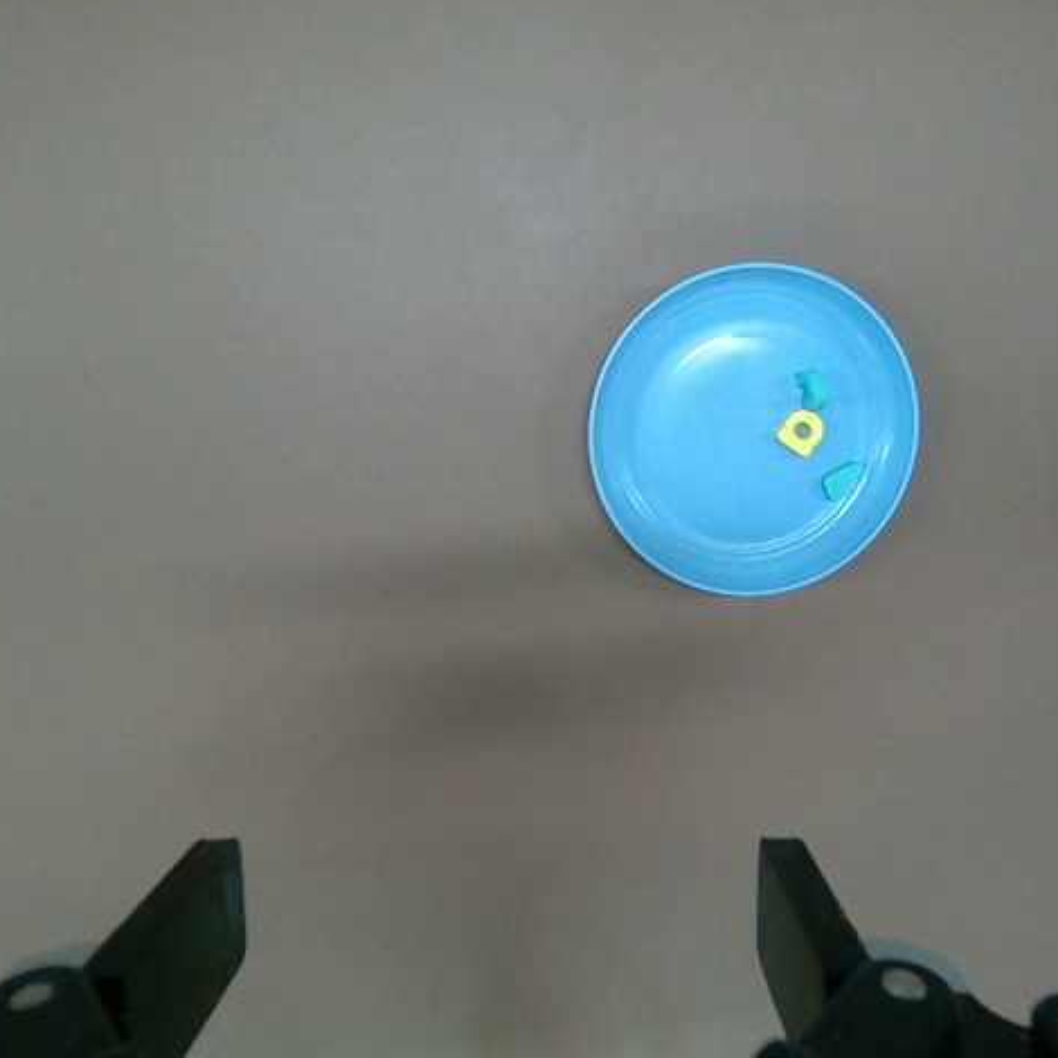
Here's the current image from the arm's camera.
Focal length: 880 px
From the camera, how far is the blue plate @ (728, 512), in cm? 54 cm.
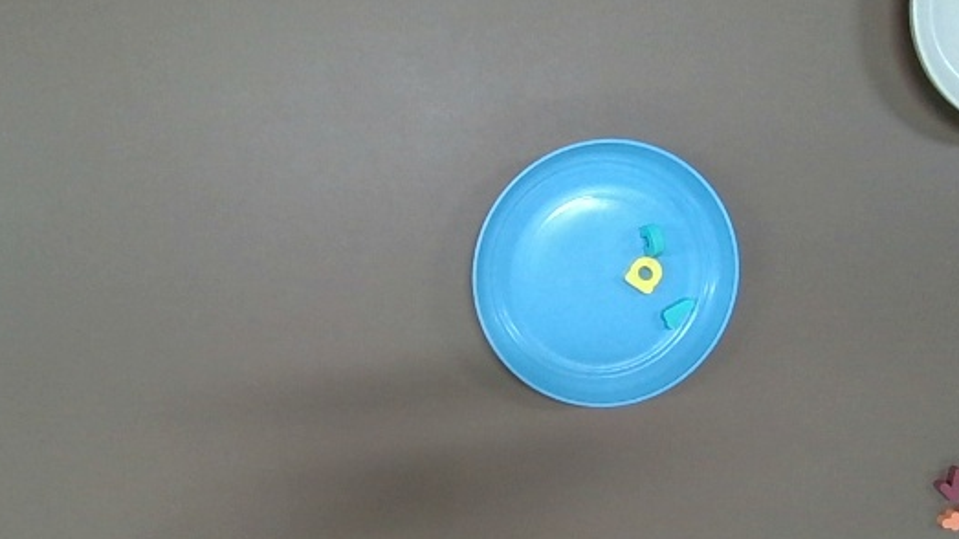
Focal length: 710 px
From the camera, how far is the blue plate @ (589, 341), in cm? 55 cm.
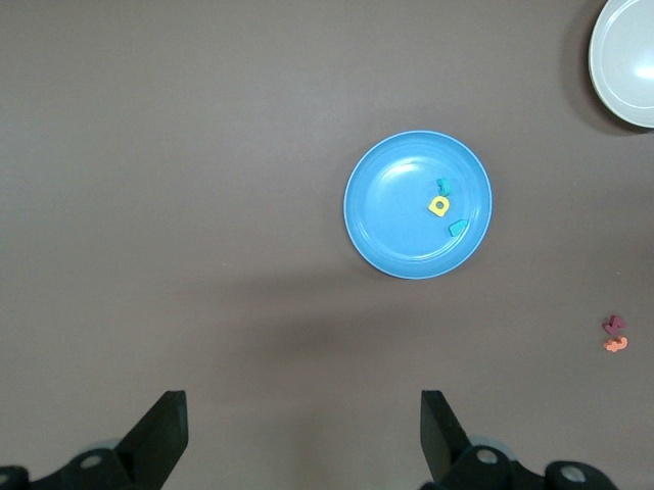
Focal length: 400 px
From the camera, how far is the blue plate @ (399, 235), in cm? 55 cm.
